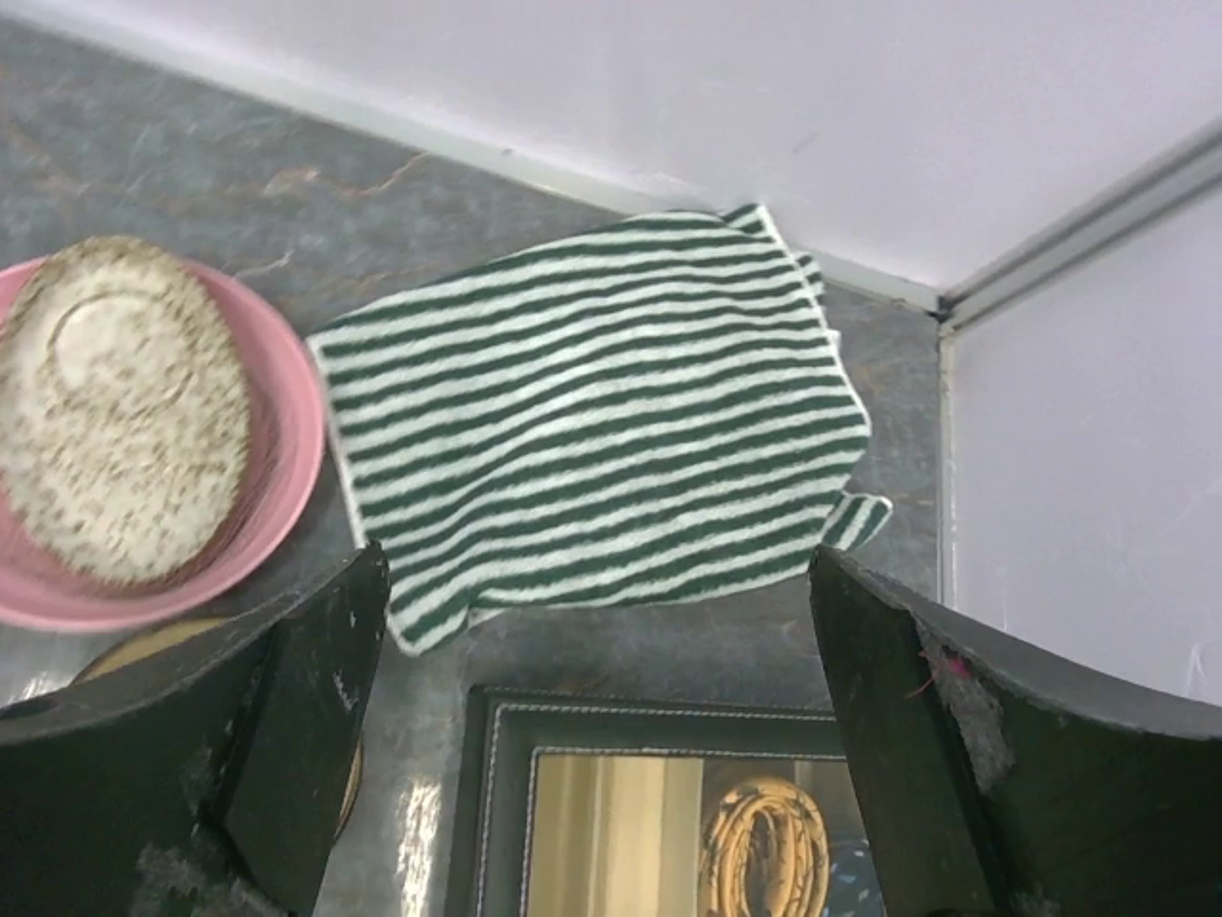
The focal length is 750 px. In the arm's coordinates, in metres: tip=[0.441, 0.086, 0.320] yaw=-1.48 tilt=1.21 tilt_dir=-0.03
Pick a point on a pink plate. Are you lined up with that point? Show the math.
Pink plate: at (44, 597)
Where the gripper would land, going straight down: (443, 661)
Error right in the picture ≈ -0.191 m
Error up in the picture ≈ 0.026 m
Picture right, in the arm's axes = (cos(yaw), sin(yaw)) = (cos(-1.48), sin(-1.48)) = (0.091, -0.996)
Picture up, in the arm's axes = (-sin(yaw), cos(yaw)) = (0.996, 0.091)
Move = error right · picture right + error up · picture up = -0.191 · (0.091, -0.996) + 0.026 · (0.996, 0.091) = (0.009, 0.193) m
Target = tip + move = (0.441, 0.086) + (0.009, 0.193) = (0.450, 0.279) m
Distance to move = √(0.009² + 0.193²) = 0.193 m
Lined up (within 0.02 m)? 0.193 ≥ 0.02, so no
